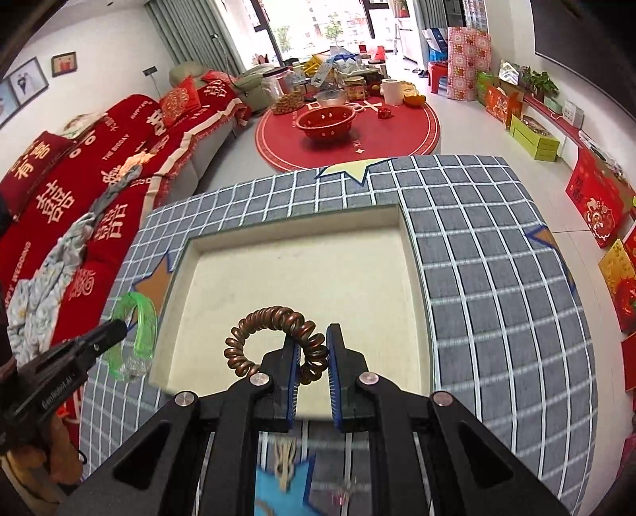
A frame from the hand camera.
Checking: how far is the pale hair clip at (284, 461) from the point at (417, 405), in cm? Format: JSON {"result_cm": 18.0}
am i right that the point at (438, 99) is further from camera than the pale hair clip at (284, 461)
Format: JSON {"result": true}
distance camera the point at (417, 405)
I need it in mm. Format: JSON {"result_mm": 62}
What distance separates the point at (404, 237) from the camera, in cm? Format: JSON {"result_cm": 25.3}
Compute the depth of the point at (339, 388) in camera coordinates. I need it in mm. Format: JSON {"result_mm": 71}
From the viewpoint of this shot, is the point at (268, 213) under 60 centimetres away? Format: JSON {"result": true}
